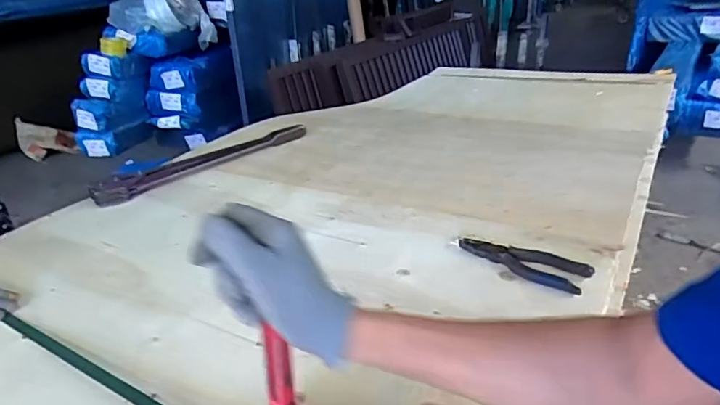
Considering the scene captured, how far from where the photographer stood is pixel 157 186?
3.660 ft

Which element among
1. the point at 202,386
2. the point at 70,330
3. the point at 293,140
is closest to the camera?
the point at 202,386

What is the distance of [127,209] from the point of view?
103.9 cm

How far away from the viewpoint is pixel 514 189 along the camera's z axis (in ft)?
3.108

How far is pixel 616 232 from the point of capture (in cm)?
79.8

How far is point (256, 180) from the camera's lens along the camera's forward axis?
1.130 metres

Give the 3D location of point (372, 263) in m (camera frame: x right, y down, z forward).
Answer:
(0.019, 0.093, 0.792)

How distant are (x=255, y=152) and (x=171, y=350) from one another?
679mm

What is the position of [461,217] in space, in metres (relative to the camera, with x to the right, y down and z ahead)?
(0.175, 0.026, 0.891)

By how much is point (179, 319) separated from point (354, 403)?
0.304 meters

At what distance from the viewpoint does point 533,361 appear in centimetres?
37.2

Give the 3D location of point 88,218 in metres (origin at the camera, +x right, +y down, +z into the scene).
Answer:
(-0.538, 0.032, 1.026)

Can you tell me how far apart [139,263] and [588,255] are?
2.326 ft

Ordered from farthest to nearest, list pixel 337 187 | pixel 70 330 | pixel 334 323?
pixel 337 187, pixel 70 330, pixel 334 323

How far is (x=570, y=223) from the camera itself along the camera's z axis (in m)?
0.837

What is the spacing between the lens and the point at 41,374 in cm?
63.2

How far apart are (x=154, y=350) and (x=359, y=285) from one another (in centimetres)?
28.5

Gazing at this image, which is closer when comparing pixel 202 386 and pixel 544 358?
pixel 544 358

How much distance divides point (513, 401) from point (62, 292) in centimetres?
70.7

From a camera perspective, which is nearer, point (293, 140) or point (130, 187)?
point (130, 187)

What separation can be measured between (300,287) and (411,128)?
113.7 centimetres

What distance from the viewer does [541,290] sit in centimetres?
68.9

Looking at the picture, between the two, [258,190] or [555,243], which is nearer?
[555,243]
